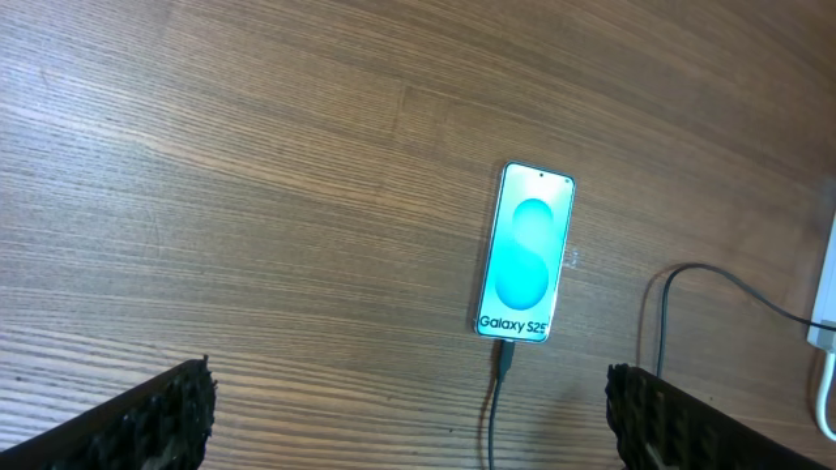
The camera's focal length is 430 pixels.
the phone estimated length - 14.6 cm
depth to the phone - 35.6 cm
